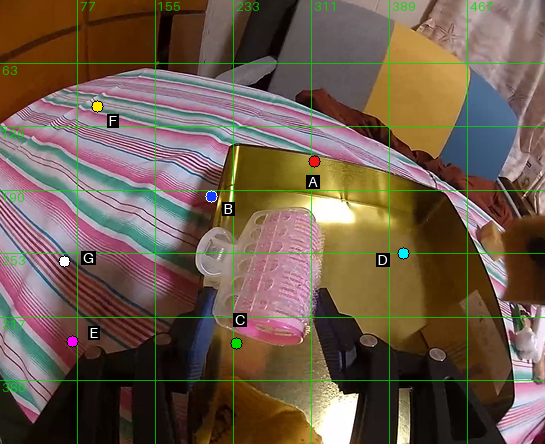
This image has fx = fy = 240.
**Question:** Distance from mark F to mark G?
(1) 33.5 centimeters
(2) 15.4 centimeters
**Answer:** (1) 33.5 centimeters

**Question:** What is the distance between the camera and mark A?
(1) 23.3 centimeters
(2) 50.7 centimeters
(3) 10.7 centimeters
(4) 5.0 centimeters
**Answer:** (1) 23.3 centimeters

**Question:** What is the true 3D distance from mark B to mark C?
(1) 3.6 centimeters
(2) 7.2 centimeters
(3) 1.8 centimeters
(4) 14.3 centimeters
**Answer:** (4) 14.3 centimeters

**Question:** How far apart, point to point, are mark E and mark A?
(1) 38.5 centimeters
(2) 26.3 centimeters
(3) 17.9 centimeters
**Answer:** (2) 26.3 centimeters

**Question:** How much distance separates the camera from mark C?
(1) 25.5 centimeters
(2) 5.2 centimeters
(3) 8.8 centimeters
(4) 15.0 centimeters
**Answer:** (4) 15.0 centimeters

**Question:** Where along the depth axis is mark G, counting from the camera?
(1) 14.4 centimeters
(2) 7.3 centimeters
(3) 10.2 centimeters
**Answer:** (1) 14.4 centimeters

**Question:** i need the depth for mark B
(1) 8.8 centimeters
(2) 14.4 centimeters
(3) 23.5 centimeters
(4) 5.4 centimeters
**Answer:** (3) 23.5 centimeters

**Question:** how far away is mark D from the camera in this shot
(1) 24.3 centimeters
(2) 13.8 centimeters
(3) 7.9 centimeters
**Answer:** (1) 24.3 centimeters

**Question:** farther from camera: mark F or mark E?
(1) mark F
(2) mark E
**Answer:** (1) mark F

